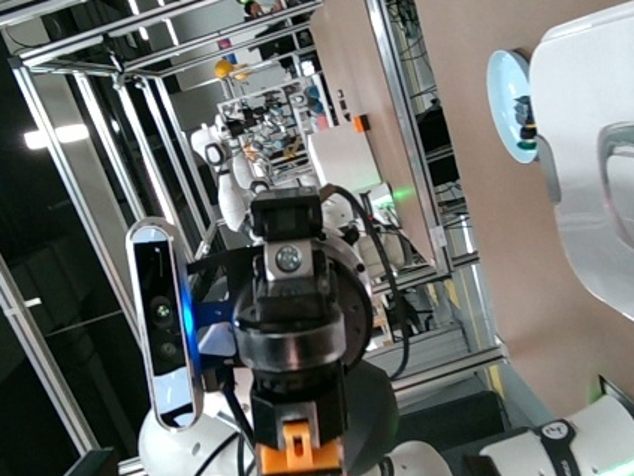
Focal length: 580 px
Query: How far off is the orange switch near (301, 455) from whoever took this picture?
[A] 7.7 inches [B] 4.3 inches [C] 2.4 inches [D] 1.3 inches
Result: A
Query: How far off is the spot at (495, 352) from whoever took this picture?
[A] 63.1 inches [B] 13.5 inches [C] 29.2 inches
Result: A
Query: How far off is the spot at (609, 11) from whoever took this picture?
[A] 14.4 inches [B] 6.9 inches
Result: A
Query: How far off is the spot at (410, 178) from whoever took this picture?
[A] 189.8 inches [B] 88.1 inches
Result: B
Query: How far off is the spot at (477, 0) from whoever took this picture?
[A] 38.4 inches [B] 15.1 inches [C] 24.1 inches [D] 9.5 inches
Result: A
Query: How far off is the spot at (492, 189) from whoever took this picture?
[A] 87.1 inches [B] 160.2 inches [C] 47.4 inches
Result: C
